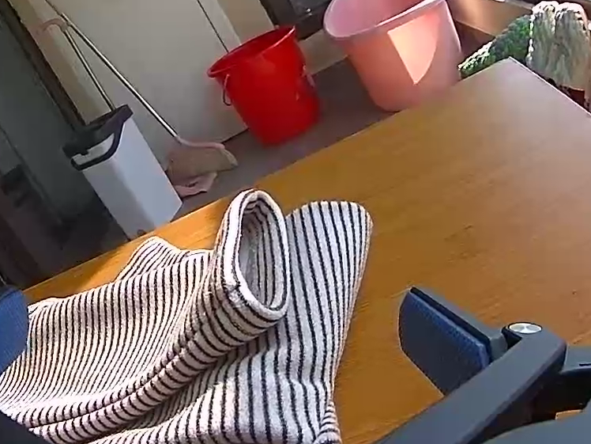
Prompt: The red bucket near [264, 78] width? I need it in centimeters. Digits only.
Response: 27.5

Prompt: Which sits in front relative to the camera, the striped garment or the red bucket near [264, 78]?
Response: striped garment

